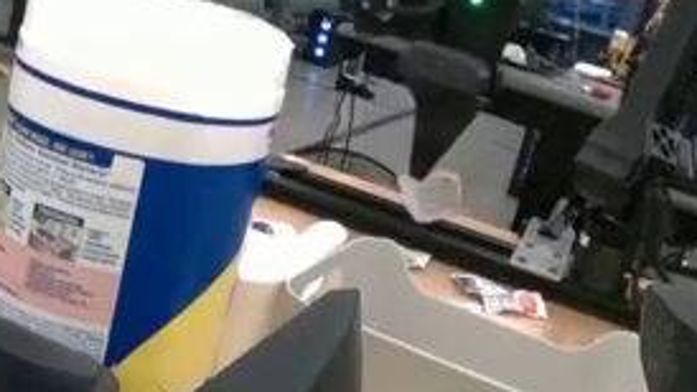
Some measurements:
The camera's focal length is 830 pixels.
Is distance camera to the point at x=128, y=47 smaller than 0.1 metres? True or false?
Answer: False.
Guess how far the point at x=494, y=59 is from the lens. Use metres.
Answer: 0.552
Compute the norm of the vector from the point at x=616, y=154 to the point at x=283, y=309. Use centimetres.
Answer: 37.6
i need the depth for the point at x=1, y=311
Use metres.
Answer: 0.289
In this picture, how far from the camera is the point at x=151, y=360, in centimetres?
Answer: 28.9
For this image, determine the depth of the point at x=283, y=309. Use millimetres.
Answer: 455
